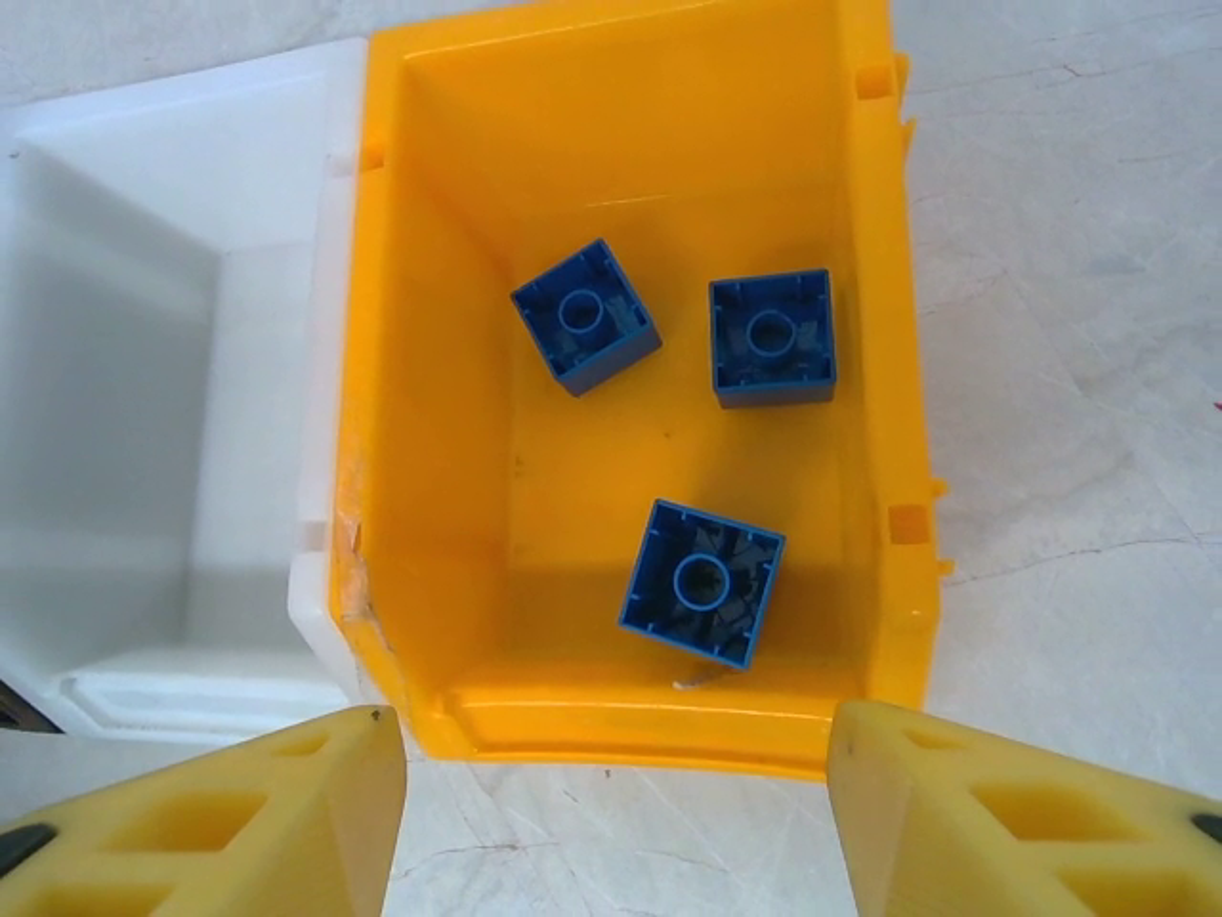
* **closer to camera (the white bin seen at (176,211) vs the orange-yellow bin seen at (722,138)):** The orange-yellow bin
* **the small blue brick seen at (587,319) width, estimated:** 32 mm
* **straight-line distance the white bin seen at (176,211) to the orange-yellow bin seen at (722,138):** 183 mm
